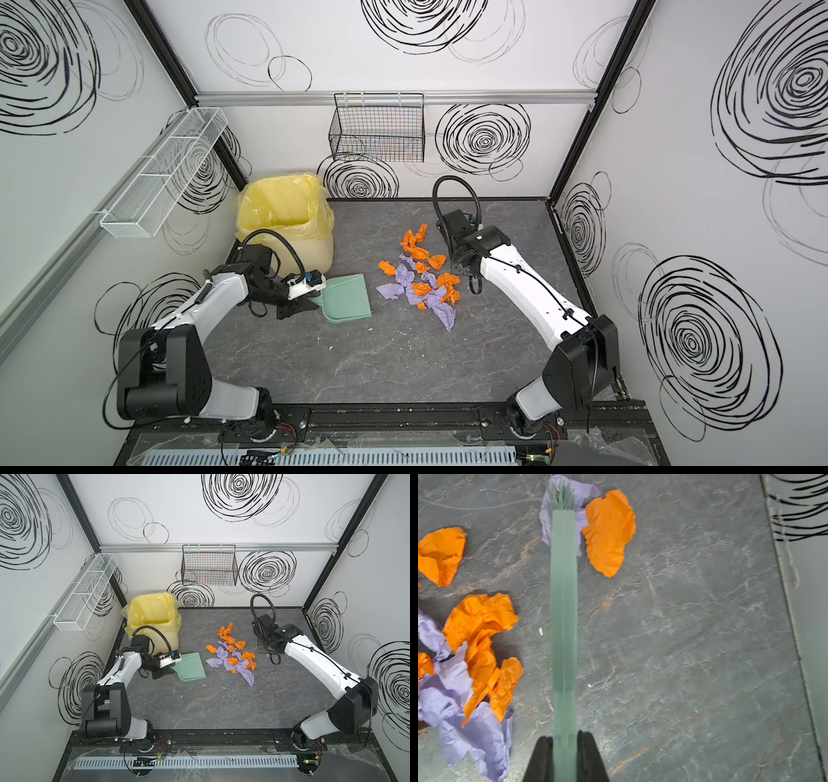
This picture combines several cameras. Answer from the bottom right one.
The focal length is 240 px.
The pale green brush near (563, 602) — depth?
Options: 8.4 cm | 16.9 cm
8.4 cm
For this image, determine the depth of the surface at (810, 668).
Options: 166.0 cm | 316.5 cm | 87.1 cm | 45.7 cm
45.7 cm
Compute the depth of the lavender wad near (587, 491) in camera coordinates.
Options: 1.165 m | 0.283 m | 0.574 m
0.283 m
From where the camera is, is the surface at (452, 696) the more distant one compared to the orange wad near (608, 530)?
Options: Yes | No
No
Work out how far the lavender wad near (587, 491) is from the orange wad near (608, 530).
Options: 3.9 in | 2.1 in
2.1 in
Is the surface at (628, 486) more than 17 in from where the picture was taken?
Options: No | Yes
No
